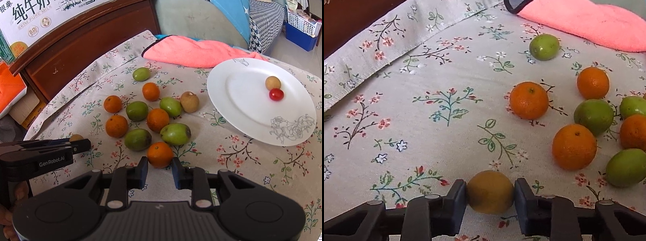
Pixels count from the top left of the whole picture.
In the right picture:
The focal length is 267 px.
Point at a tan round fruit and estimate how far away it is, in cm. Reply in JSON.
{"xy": [490, 191], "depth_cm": 13.9}
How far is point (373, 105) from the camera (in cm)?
22.5
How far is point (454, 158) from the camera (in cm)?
19.3
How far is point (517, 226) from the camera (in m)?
0.164
